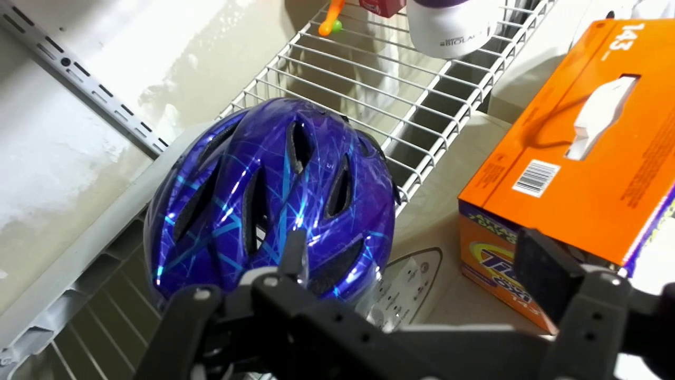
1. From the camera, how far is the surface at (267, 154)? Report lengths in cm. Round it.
The depth is 28 centimetres.
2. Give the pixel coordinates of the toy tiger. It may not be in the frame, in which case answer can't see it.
can't see it
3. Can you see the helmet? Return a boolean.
true
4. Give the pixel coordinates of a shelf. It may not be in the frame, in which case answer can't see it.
(464, 110)
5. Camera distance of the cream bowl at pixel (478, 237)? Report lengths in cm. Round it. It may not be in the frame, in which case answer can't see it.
can't see it
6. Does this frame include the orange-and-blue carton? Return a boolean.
true
